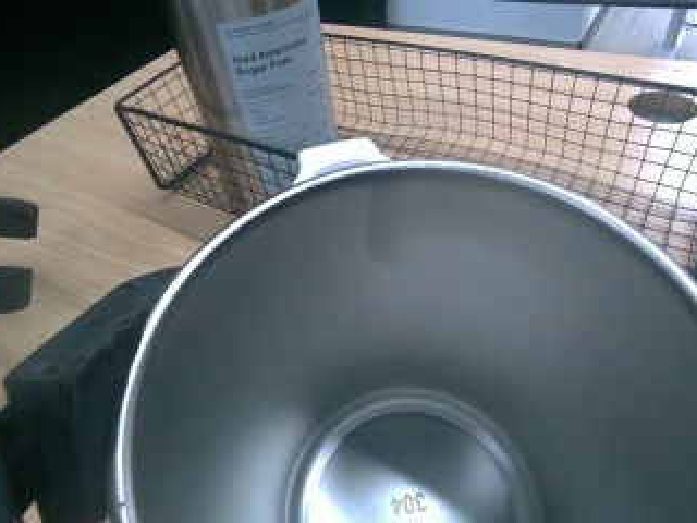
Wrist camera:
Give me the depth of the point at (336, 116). 433 mm.
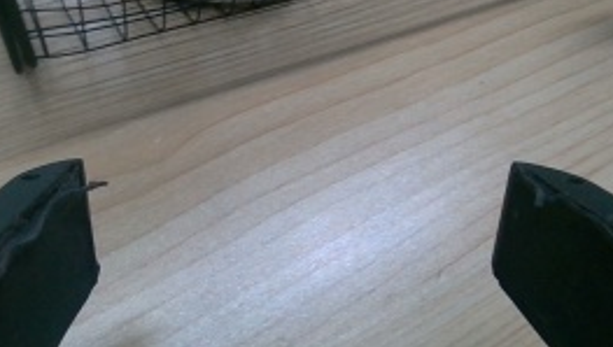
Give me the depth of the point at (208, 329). 127 mm.
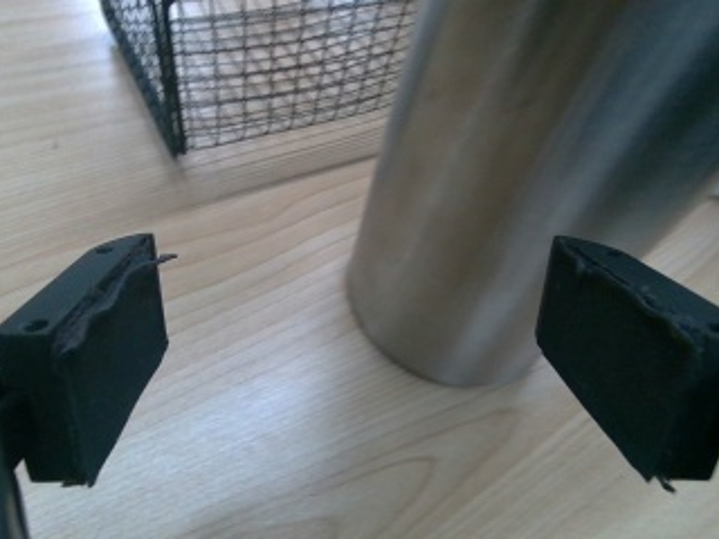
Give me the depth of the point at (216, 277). 201 mm.
